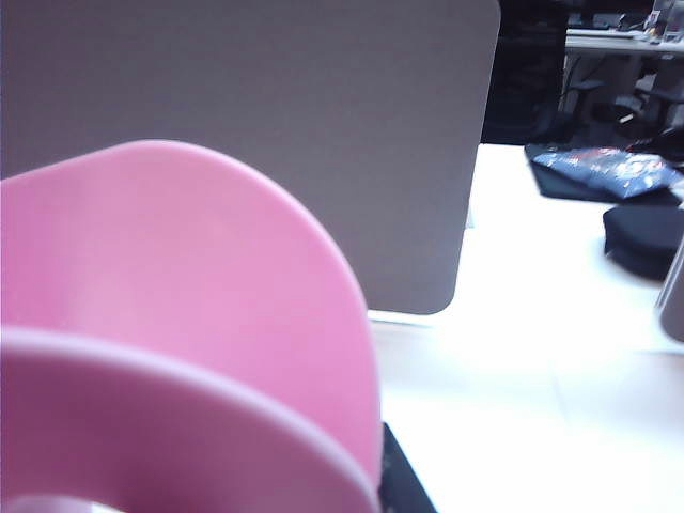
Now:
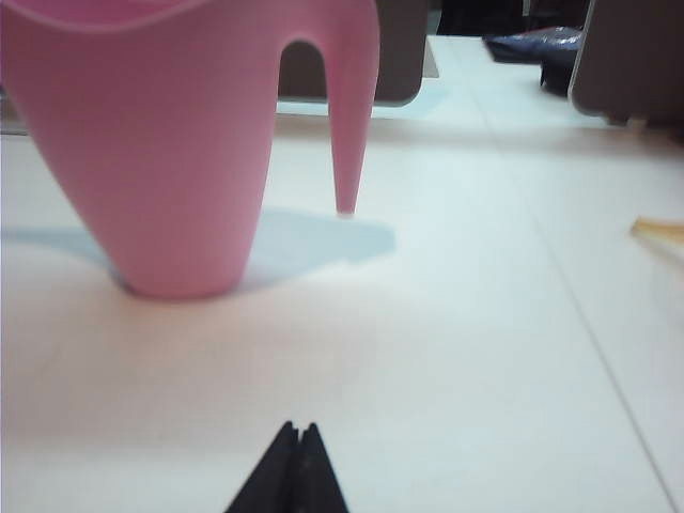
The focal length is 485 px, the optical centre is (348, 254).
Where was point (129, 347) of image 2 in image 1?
out of view
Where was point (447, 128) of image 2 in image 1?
[491, 354]
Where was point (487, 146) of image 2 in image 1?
[550, 403]
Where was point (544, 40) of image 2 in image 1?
[602, 171]
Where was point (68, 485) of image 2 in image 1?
out of view
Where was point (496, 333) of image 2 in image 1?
out of view
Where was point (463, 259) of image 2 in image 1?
out of view
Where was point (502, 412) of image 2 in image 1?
out of view
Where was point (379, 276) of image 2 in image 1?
out of view
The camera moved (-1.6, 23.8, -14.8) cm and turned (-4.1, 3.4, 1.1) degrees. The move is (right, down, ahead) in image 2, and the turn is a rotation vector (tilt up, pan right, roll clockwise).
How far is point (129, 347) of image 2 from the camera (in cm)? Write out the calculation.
Same point in image 1: out of view, so can't triangulate
Depth by eye ≈ 30.3 cm
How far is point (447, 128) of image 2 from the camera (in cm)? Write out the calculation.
Same point in image 1: (491, 354)
Lens distortion: small
With the camera's turn undone = (491, 354) rotated by (4.1, -3.4, -1.1) degrees = (460, 315)
Parallax in y = 315 - 128 = 187 px
Pixels from centre = 315 - 254 = 61 px
Depth = (focal length × move down - pixels from centre × move ahead) / parallax = (485 × 23.8 - 61 × (-14.8)) / 187 = (11543 - (-902.8)) / 187 = 12445.8 / 187 = 66.6 cm
